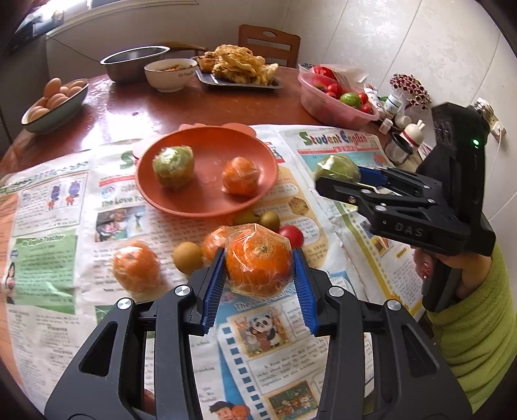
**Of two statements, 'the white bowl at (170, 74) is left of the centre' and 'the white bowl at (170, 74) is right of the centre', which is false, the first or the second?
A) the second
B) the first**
A

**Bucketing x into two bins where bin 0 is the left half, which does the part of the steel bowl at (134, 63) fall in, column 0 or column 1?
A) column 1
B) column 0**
B

